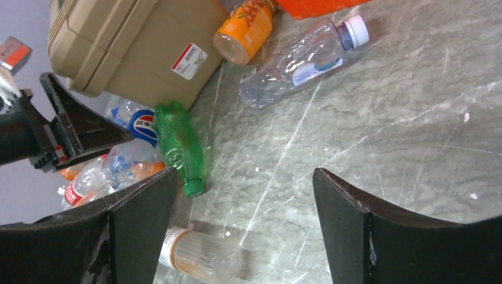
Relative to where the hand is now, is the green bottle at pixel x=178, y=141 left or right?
Left, no doubt.
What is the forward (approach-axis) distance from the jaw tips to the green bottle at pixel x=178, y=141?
The green bottle at pixel x=178, y=141 is 0.168 m ahead.
